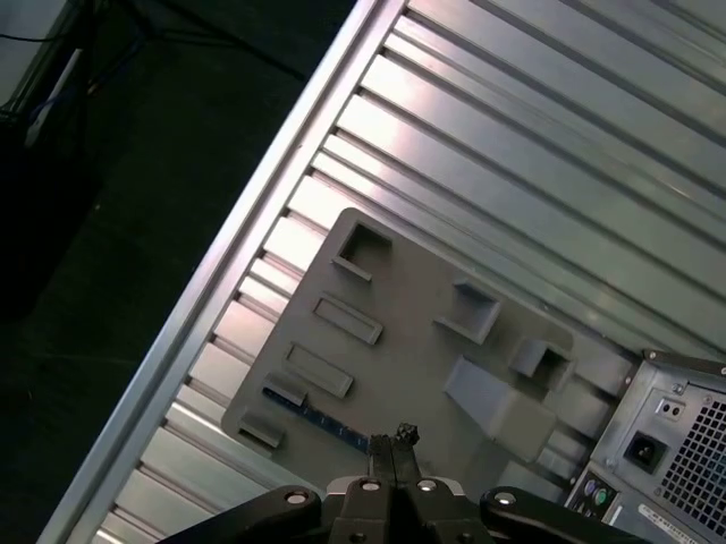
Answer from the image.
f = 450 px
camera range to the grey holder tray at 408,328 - 14.2 inches
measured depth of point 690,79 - 14.8 inches
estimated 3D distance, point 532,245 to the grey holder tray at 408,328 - 4.9 inches
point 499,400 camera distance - 9.1 inches
